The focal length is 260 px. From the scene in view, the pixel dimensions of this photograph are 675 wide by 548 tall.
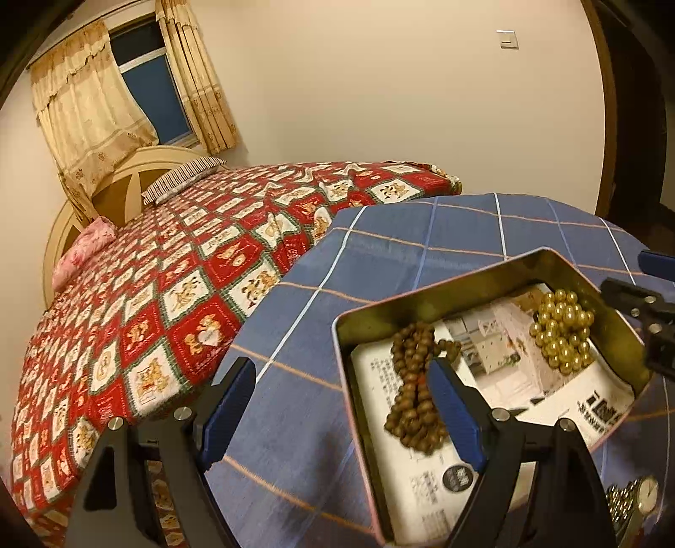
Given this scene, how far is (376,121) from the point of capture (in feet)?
4.506

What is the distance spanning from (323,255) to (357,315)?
13.5 centimetres

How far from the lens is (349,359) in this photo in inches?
7.50

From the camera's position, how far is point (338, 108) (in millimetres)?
1482

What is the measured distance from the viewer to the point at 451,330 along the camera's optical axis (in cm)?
19.4

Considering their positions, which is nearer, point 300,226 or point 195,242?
point 300,226

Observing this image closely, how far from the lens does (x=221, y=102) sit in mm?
1547

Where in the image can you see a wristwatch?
(634, 500)

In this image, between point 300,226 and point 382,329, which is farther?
point 300,226

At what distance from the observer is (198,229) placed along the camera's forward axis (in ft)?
1.929

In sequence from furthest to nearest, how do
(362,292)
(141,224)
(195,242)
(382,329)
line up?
(141,224)
(195,242)
(362,292)
(382,329)

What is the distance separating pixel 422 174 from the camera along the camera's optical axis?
502 mm

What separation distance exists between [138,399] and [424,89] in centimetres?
159.3

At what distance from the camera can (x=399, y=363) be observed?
0.170m

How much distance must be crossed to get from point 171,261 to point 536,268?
0.584 meters

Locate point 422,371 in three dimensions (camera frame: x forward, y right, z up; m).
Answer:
(0.153, 0.052, -0.051)

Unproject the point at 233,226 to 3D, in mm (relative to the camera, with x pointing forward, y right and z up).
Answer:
(459, -205, 122)

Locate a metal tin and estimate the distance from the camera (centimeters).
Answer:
(425, 291), 17.6 centimeters

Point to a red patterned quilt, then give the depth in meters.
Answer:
(160, 287), 0.366 meters

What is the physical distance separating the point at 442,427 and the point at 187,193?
164.3 centimetres
